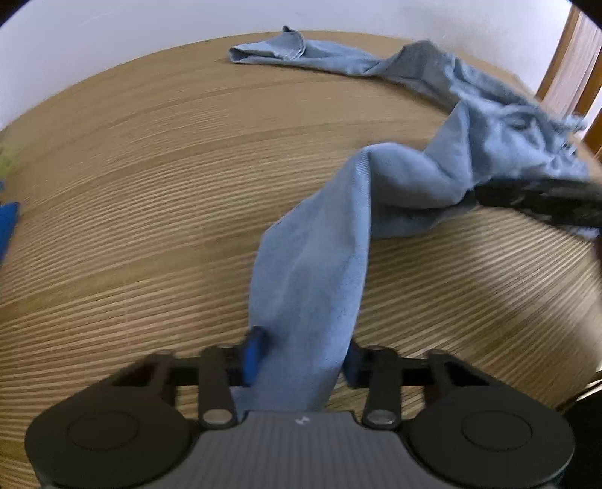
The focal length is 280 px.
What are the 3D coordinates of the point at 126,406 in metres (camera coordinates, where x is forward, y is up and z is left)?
(0.052, -0.039, 0.045)

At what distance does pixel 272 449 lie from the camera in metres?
0.047

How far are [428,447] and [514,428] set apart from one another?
0.023 meters

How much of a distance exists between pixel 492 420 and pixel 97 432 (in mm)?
92

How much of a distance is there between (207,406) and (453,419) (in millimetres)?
60

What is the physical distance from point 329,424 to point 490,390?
4.6 centimetres

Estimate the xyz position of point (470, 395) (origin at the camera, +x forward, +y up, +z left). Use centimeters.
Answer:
(5.8, -3.8, -4.4)

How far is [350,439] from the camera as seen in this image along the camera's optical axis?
50 mm

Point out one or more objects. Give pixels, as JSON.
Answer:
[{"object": "light blue garment", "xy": [376, 181]}, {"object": "wooden table", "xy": [151, 188]}]

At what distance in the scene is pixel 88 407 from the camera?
0.155 feet

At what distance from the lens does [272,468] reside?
4.1 centimetres

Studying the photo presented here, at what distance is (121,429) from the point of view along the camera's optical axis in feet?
0.143

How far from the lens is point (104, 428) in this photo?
1.66 inches

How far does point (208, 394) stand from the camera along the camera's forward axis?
0.065 m

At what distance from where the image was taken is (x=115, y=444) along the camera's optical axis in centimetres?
3.9
